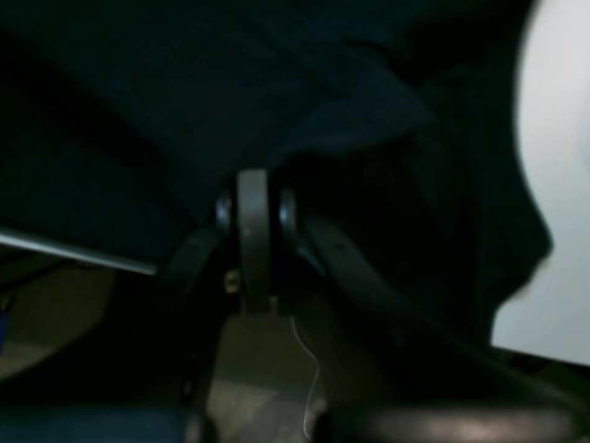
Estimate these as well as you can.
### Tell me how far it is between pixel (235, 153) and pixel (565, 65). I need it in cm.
Roughly 17.0 cm in a straight line.

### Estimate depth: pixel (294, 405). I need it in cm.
It's about 95.8 cm away.

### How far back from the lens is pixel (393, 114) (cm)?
It's roughly 14.0 cm from the lens.

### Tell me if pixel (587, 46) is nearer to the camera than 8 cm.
no

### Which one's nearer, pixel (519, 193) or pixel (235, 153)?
Pixel (235, 153) is closer to the camera.

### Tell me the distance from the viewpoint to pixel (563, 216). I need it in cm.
Around 18.3 cm.

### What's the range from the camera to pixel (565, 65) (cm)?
Looks like 17.6 cm.

